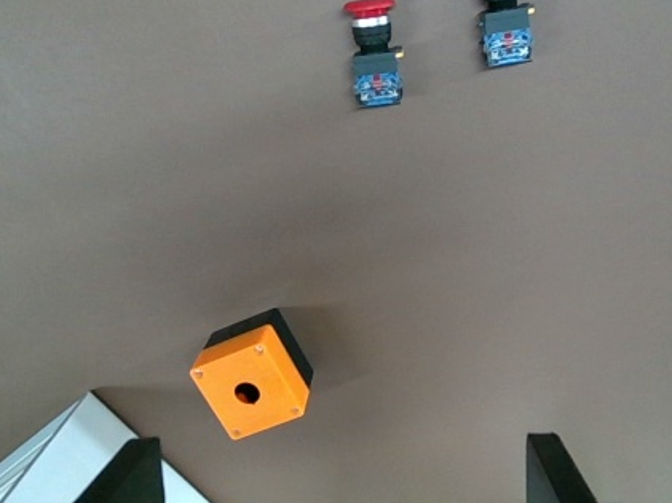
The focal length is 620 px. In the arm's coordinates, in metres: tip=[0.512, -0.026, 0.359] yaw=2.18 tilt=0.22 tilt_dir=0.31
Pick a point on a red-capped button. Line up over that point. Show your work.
Red-capped button: pixel (372, 7)
Spot straight below the gripper: (396, 149)
Error right in the image ≈ -0.015 m
Error up in the image ≈ 0.112 m
Image right, in the arm's axes = (cos(yaw), sin(yaw)) = (cos(2.18), sin(2.18)) = (-0.572, 0.820)
Image up, in the arm's axes = (-sin(yaw), cos(yaw)) = (-0.820, -0.572)
Move = error right × image right + error up × image up = -0.015 × (-0.572, 0.820) + 0.112 × (-0.820, -0.572) = (-0.083, -0.076) m
New position = tip + move = (0.512, -0.026) + (-0.083, -0.076) = (0.429, -0.102) m
Distance to move = √((-0.083)² + (-0.076)²) = 0.113 m
Lined up already (within 0.02 m)? 0.113 ≥ 0.02, so no
